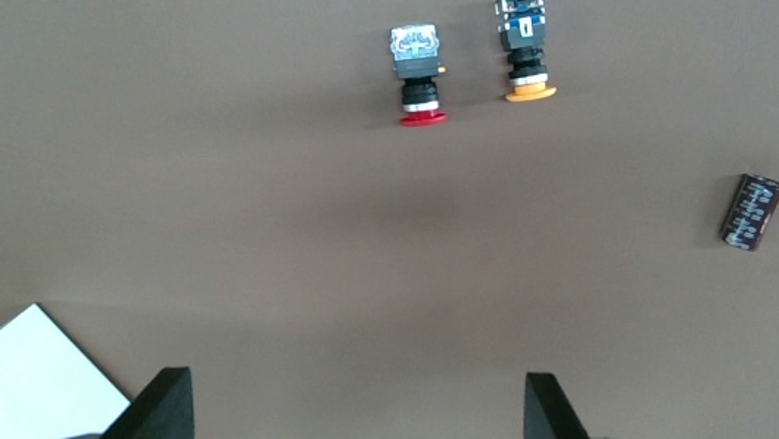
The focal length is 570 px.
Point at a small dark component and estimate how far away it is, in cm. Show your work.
Position in the image: (759, 192)
Edge pixels: (737, 246), (765, 177)
Size in pixels = √((765 − 737)² + (246 − 177)²) = 74 px
Actual size ≈ 6.2 cm
Distance from the camera = focal length × actual size ÷ size in pixels = 570 × 6.2 ÷ 74 = 47.8 cm
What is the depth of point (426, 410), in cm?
56.5
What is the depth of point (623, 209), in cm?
50.3
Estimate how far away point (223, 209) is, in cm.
49.9
